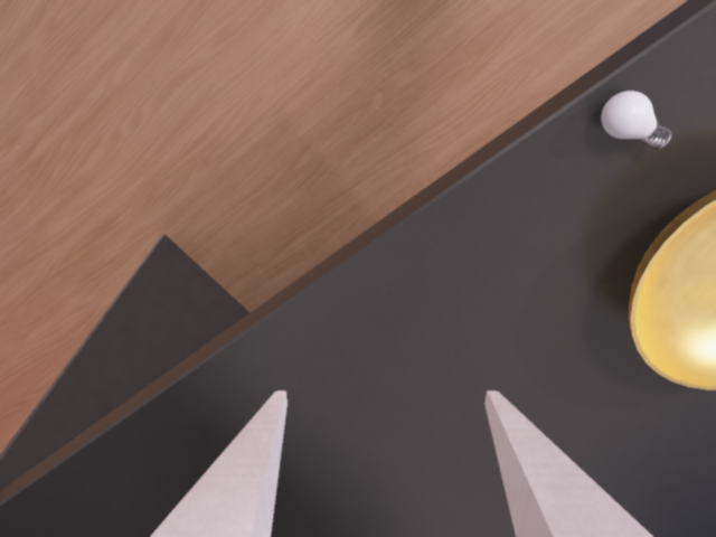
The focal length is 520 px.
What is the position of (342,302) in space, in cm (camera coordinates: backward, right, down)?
(-40.3, -1.2, 2.7)

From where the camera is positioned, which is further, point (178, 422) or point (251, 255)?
point (251, 255)

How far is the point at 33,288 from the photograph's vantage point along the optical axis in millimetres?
1208

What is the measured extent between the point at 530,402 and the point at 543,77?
746 millimetres

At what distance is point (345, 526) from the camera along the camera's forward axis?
54.0cm

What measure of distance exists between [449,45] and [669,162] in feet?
2.295

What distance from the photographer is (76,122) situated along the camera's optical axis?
1.021 metres

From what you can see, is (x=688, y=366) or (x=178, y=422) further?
(x=178, y=422)

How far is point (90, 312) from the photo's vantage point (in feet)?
4.079

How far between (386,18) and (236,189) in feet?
1.475

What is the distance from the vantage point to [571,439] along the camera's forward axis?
479 mm

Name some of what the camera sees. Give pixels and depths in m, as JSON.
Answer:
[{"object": "bulb", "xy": [633, 120], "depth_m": 0.307}]

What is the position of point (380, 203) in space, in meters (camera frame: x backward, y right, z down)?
(-1.111, 0.049, -0.141)

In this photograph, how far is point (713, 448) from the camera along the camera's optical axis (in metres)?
0.487

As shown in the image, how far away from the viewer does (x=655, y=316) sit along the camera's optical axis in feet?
1.297

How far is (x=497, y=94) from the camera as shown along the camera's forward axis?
39.46 inches

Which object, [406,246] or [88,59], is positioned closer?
[406,246]

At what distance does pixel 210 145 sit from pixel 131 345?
42.4 centimetres
